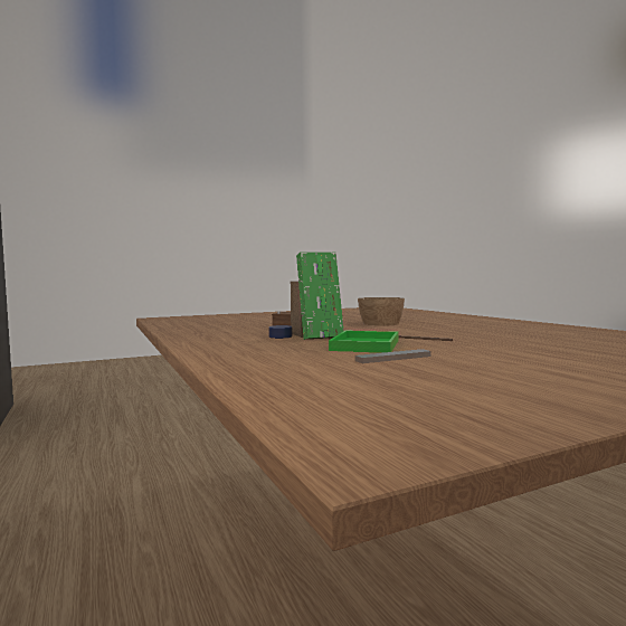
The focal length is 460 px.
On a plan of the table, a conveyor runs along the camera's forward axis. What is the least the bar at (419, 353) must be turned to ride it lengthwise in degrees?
66
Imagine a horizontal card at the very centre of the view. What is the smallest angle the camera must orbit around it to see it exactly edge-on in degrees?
5
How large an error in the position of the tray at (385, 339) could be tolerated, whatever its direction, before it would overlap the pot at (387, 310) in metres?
0.27
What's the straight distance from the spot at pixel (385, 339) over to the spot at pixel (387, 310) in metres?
0.29
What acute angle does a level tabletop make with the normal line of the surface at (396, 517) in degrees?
0
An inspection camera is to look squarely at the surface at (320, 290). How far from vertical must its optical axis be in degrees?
76
